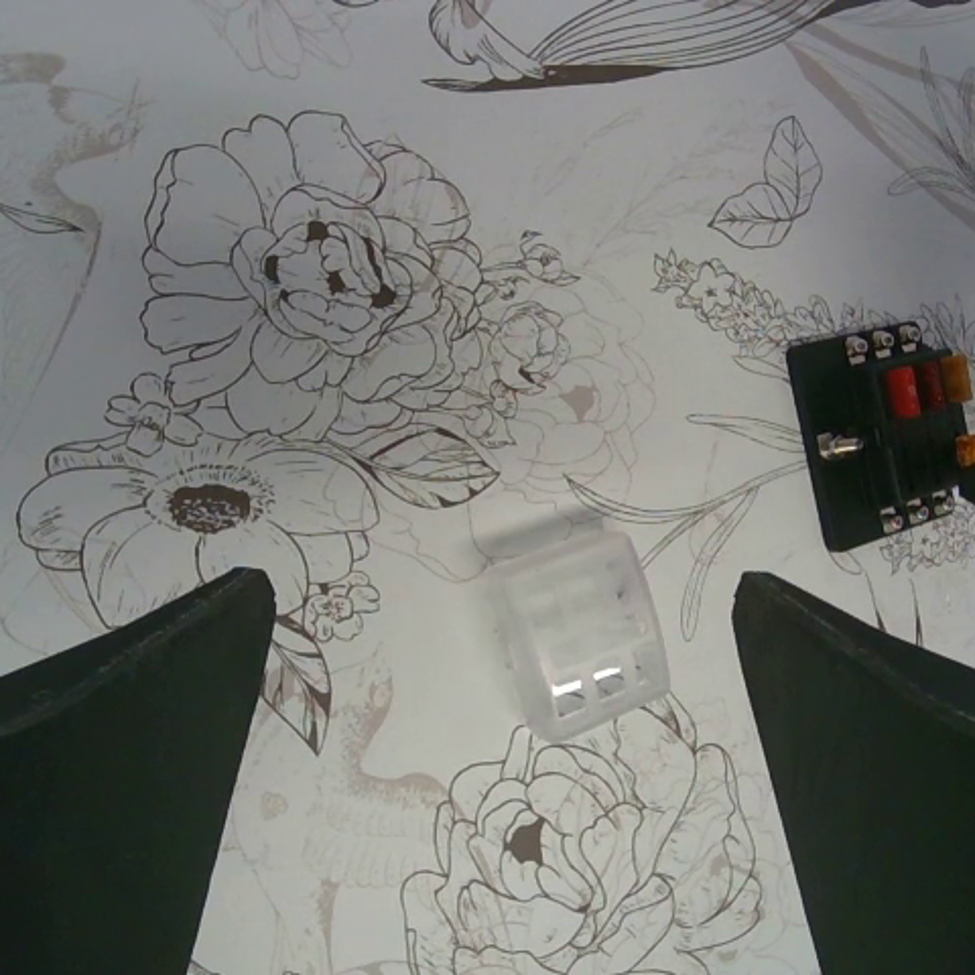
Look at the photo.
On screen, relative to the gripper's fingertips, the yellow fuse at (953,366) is higher.
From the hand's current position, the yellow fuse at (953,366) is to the right.
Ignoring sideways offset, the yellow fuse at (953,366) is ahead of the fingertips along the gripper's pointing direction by 15.5 cm.
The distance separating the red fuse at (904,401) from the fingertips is 22.5 cm.
